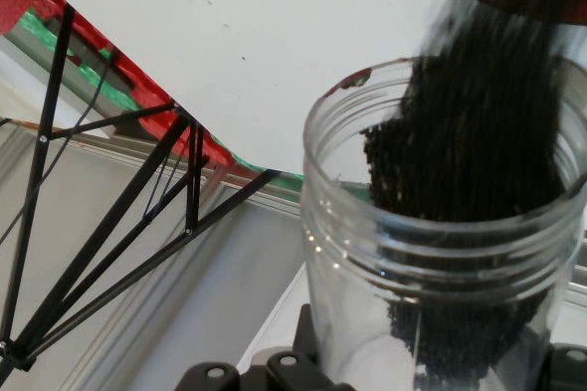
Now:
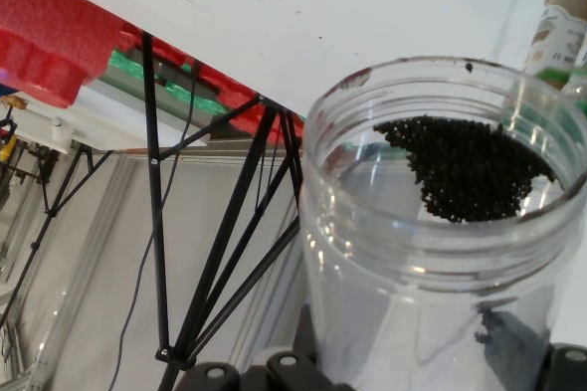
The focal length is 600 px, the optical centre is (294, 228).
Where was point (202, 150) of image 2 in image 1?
[102, 142]
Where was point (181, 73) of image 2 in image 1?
[98, 57]
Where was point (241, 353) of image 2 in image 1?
[89, 362]
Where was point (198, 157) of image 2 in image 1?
[97, 149]
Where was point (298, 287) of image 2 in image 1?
[168, 304]
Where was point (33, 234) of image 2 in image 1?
out of view
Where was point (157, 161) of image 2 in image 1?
[47, 139]
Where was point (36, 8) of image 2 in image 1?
out of view
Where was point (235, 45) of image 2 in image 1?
[157, 41]
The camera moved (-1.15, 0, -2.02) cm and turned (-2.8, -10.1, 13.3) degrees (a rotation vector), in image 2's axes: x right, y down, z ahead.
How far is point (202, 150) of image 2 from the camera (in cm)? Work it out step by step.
Match in image 1: (102, 142)
Lens distortion: small
Without the rotation = (102, 142) rotated by (2.8, 10.1, -13.3) degrees = (195, 149)
Disparity in x = 195 - 202 = -7 px, too small to triangulate
Estimated depth: about 183.9 cm
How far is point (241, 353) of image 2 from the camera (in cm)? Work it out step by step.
Match in image 1: (89, 362)
Lens distortion: small
Without the rotation = (89, 362) rotated by (2.8, 10.1, -13.3) degrees = (233, 357)
Disparity in x = 233 - 241 = -8 px, too small to triangulate
Estimated depth: about 117.3 cm
